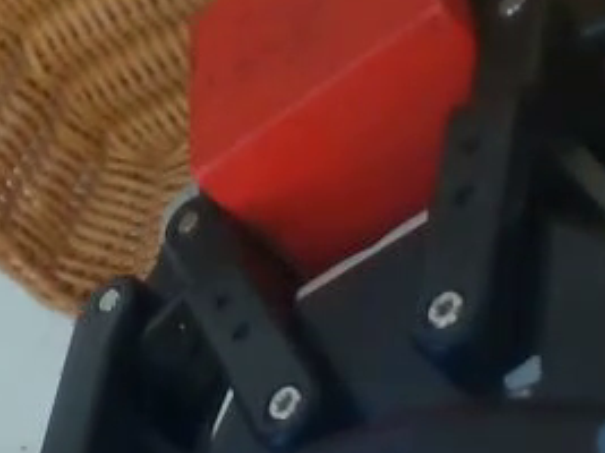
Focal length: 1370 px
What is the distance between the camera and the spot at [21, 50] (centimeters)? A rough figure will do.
The depth of the spot at [21, 50] is 46 centimeters.
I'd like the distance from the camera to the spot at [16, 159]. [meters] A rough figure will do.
The spot at [16, 159] appears at a camera distance of 0.46 meters.
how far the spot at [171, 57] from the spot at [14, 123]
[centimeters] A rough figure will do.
distance from the spot at [171, 57] to the spot at [14, 123] is roughly 6 centimeters
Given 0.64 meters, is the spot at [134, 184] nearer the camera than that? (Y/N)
Y
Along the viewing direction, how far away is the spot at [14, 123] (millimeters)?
The depth of the spot at [14, 123] is 461 millimeters.
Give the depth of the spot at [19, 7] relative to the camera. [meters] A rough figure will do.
From the viewpoint of this photo, the spot at [19, 7] is 0.45 meters away.
